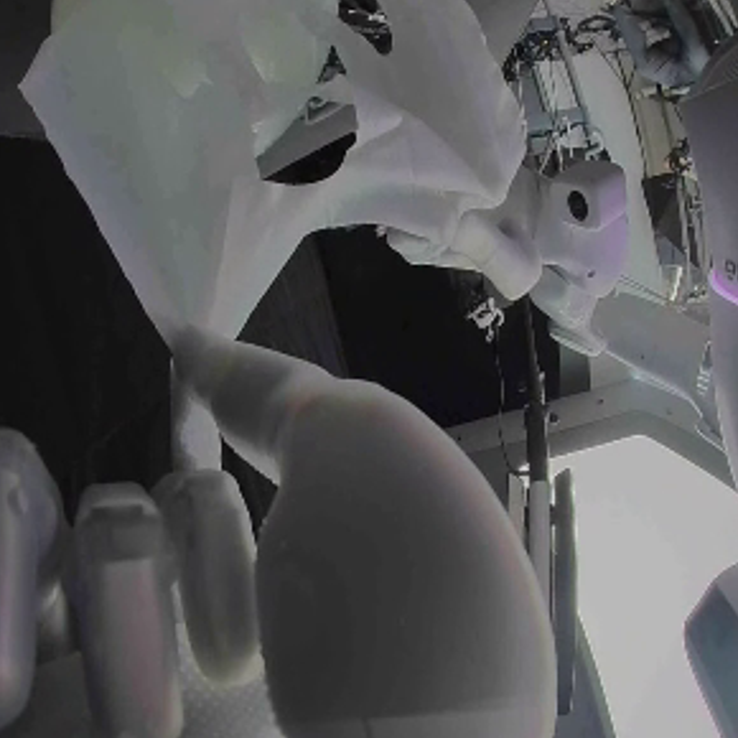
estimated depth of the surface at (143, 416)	25.1 in.
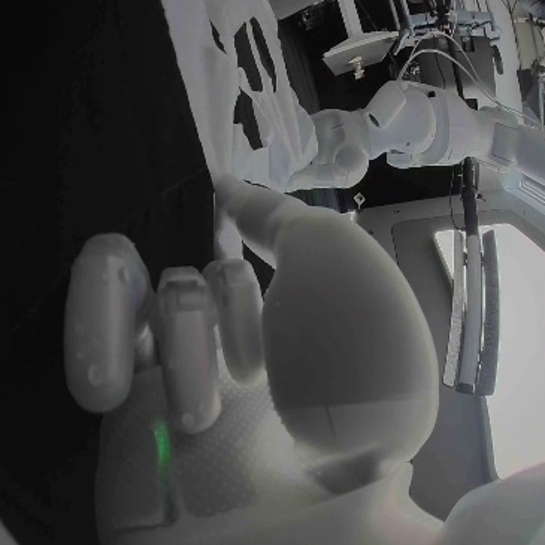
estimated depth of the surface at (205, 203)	23.8 in.
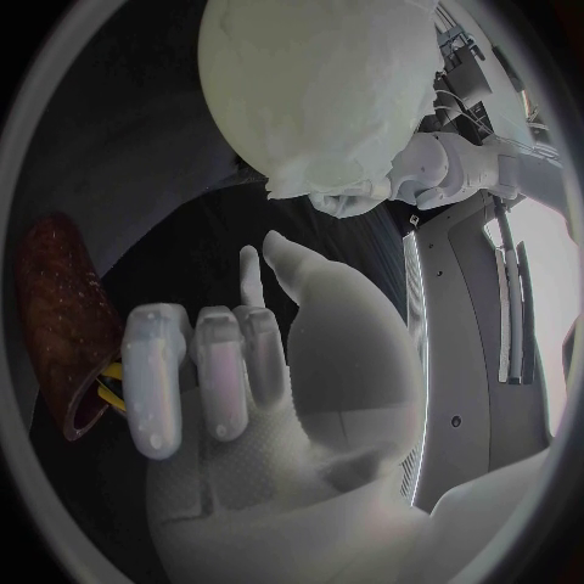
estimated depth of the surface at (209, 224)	20.3 in.
